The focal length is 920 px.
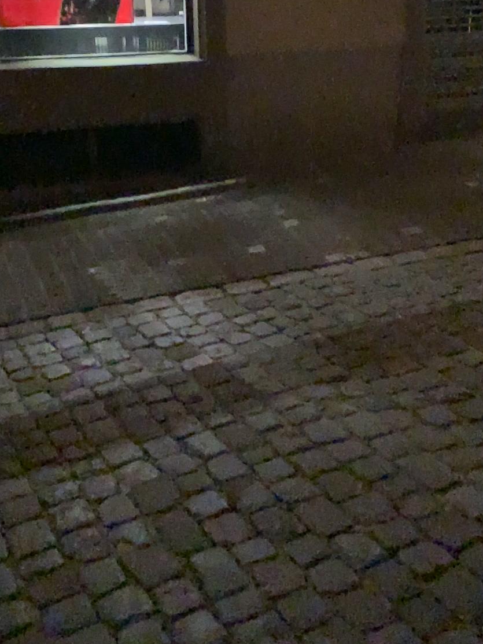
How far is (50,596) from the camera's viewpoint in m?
2.35

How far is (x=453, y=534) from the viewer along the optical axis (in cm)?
244

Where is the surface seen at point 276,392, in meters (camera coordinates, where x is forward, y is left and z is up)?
(3.39, -0.13, -0.25)

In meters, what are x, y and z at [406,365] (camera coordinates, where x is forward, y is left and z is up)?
(3.52, -0.63, -0.17)

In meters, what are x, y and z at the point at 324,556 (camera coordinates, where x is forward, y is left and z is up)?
(2.41, -0.21, -0.60)

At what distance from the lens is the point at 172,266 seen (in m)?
4.90

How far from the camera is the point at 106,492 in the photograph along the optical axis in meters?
2.82

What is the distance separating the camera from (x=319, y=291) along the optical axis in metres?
4.39

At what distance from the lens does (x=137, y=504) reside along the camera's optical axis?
8.96 ft

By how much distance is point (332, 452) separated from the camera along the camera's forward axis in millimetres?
2924

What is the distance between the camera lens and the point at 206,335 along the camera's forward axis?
13.1 ft

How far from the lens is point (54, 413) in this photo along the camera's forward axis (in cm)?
339
